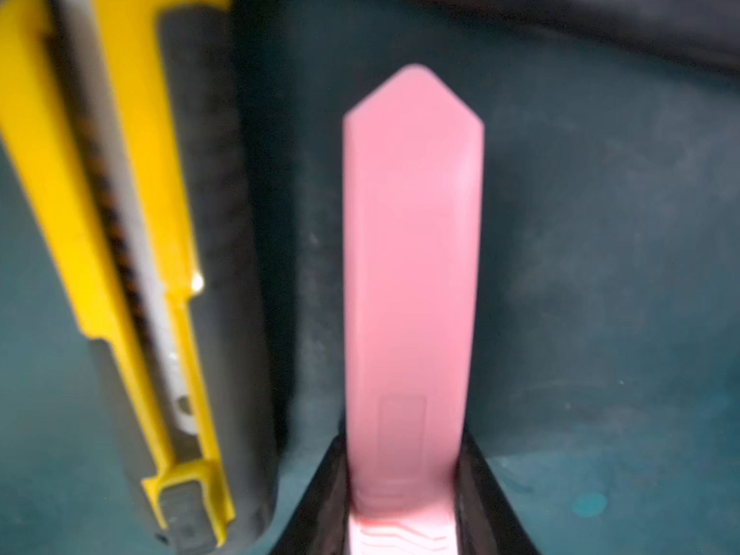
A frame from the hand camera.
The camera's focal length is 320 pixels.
Question: What's the distance from my viewpoint to the art knife near (412, 267)?
[A] 295 mm
[B] 62 mm
[C] 136 mm
Answer: [B] 62 mm

Question: What's the z-distance of the surface at (454, 446) from the camera?
[A] 75 mm
[B] 110 mm
Answer: [A] 75 mm

Question: Depth of the yellow cutter near (135, 267) from the viewer?
[A] 27 mm
[B] 57 mm
Answer: [B] 57 mm

Question: Of the surface at (128, 387) and the surface at (60, 435), which one is farther from the camera?
[A] the surface at (60, 435)
[B] the surface at (128, 387)
Answer: [A] the surface at (60, 435)

Question: How far away from the viewer does the surface at (609, 159) sit?
[A] 128 mm
[B] 87 mm
[C] 60 mm
[D] 41 mm
Answer: [C] 60 mm

Question: Calculate the distance from the art knife near (412, 267) to the yellow cutter near (135, 267).
[A] 48 mm
[B] 75 mm
Answer: [A] 48 mm

